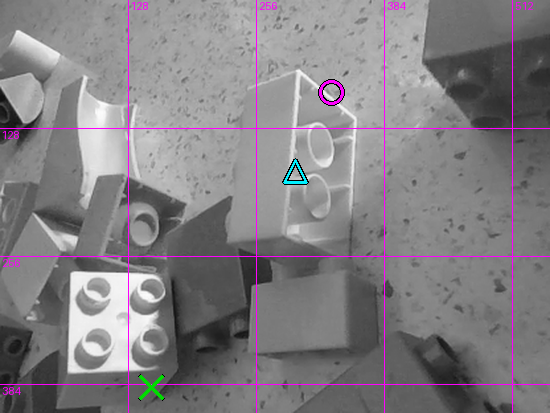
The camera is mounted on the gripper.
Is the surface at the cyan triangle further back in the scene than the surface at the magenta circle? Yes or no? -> no
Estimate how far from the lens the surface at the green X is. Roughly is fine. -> around 16 cm
